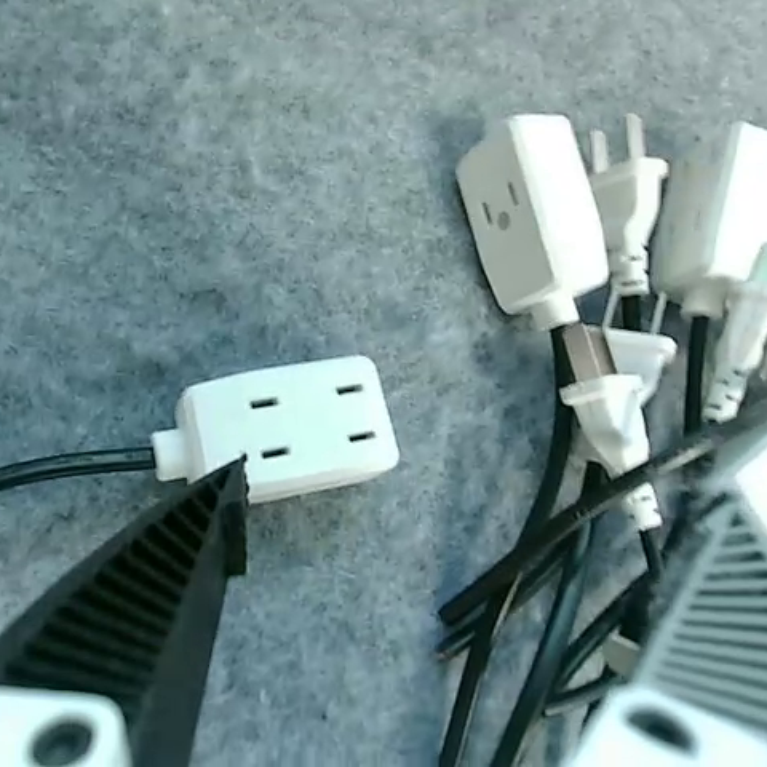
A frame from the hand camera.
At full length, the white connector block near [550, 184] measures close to 0.056 m.
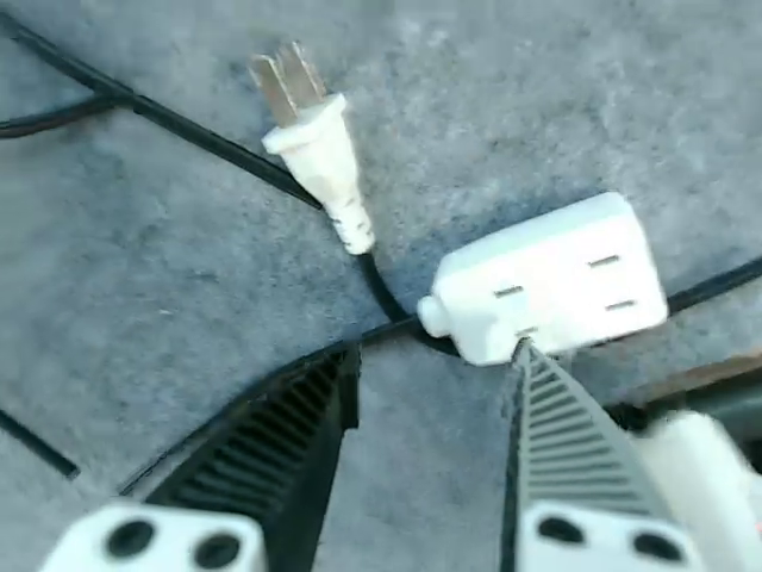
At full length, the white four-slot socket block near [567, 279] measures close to 0.065 m.
